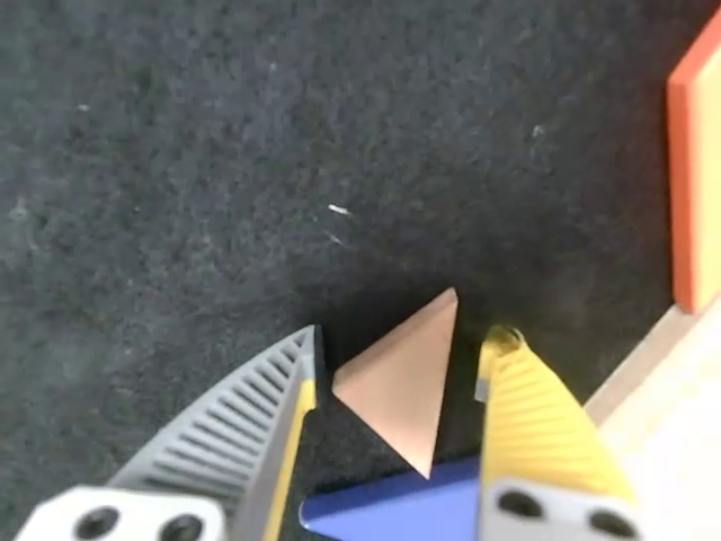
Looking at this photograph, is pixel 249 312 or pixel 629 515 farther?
pixel 249 312

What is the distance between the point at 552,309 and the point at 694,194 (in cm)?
3.5

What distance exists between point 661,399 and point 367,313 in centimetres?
6.9

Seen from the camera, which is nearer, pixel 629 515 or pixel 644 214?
pixel 629 515

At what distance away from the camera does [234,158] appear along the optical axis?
0.328 ft

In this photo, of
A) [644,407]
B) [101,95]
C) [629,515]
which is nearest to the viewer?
[629,515]

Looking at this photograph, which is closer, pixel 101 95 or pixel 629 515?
pixel 629 515

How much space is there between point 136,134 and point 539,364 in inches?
3.62

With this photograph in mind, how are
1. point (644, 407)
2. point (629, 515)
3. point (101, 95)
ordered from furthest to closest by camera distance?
point (644, 407) > point (101, 95) > point (629, 515)

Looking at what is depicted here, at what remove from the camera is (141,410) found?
122 millimetres

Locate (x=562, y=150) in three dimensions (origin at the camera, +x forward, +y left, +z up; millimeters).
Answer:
(101, -42, 22)

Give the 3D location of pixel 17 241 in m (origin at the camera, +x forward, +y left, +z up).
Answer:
(0.105, 0.068, 0.005)

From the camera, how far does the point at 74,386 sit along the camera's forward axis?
11.9cm

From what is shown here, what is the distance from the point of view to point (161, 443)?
8.7 centimetres

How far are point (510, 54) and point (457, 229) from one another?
0.112 feet

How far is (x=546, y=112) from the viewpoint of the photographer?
0.098 metres

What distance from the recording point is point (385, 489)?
12.7cm

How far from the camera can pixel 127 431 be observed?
124 mm

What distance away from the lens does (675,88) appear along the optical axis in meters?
0.094

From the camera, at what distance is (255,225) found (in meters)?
0.105

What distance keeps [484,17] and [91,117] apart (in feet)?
0.244

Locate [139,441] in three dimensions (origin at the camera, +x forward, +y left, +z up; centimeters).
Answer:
(12.6, 5.1, -4.3)

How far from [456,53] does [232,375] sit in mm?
75
